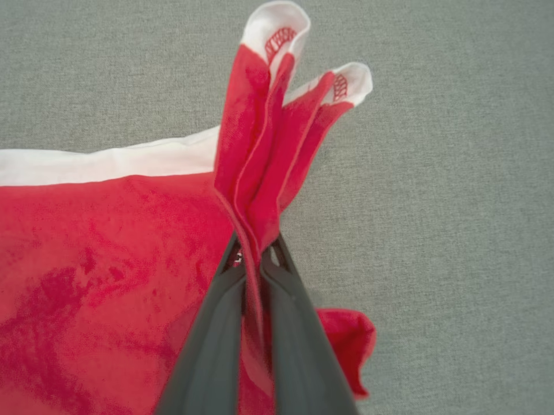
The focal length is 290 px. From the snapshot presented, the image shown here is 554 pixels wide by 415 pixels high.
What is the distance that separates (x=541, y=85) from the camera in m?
0.249

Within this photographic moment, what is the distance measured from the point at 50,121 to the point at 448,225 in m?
0.283

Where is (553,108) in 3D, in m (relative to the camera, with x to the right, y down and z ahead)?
(0.226, -0.081, 0.246)

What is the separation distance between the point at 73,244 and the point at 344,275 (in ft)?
0.550

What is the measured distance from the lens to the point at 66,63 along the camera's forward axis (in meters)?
0.187

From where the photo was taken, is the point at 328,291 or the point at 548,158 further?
the point at 548,158

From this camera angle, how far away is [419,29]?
0.241 m

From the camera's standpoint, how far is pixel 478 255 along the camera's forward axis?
20.9cm

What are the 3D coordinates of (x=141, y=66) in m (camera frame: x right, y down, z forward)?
(-0.098, -0.103, 0.195)

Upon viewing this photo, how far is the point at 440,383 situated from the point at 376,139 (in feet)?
0.548

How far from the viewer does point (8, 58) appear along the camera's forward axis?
182mm

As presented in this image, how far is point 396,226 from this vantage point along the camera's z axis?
0.661 ft

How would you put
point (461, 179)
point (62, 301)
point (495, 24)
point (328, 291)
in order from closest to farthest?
point (62, 301) → point (328, 291) → point (461, 179) → point (495, 24)

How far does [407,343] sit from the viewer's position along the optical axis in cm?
19.1

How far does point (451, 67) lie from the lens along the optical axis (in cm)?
23.6

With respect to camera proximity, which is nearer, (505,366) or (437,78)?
(505,366)

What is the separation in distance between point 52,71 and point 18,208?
0.346 feet

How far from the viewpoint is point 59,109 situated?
0.178 metres

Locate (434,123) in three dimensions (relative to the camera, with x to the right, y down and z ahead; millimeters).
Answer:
(116, -62, 222)

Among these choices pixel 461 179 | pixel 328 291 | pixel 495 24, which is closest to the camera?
pixel 328 291

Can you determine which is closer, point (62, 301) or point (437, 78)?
point (62, 301)

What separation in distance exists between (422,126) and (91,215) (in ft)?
0.767

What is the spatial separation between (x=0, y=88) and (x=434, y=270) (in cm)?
32.8
